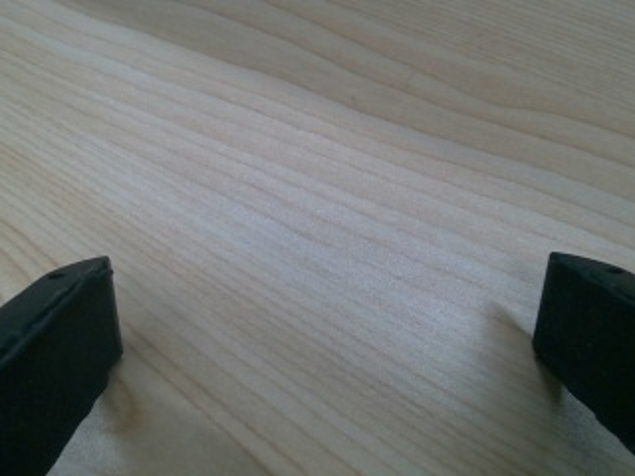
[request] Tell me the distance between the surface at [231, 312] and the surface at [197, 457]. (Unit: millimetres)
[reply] About 32 mm.
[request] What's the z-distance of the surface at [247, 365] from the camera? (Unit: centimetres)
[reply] Maybe 9.8 cm.
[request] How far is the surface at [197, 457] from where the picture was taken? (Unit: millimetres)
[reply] I'd estimate 90 mm.
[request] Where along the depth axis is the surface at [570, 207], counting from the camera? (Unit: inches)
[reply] It's 4.8 in away.
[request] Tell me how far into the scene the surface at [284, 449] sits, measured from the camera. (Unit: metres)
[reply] About 0.091 m from the camera.
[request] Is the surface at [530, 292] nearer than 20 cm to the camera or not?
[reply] yep
